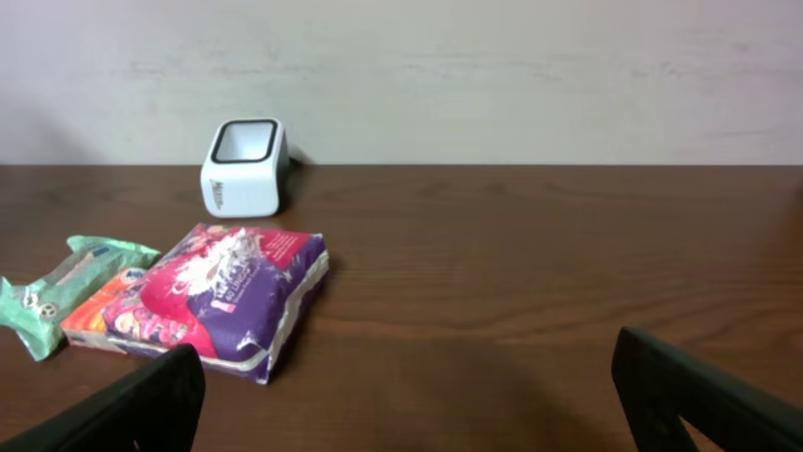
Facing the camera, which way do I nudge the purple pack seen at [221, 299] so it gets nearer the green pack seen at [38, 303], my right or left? right
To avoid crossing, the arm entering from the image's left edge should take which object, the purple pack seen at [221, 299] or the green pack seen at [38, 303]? the green pack
